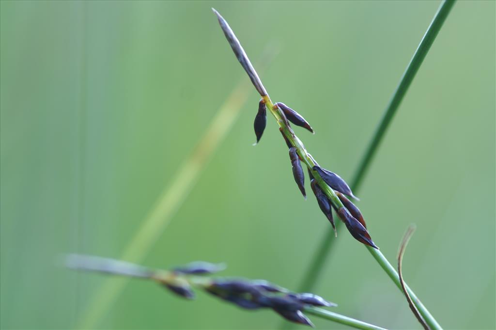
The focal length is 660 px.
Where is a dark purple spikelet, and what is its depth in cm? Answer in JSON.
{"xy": [240, 55], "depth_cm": 5.2}
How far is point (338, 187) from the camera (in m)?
0.05
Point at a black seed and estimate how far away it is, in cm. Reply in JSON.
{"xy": [323, 203], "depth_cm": 5.4}
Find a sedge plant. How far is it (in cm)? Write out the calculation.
Location: (224, 289)
Edge pixels: (67, 256), (382, 328)
Size in the image = sqrt((382 - 67)**2 + (328 - 256)**2) = 323 px
Physical size ~ 2.8 cm
Depth = focal length * physical size / size in the image = 660 * 2.8 / 323 = 5.7 cm
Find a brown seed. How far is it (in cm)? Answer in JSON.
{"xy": [297, 170], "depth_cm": 5.4}
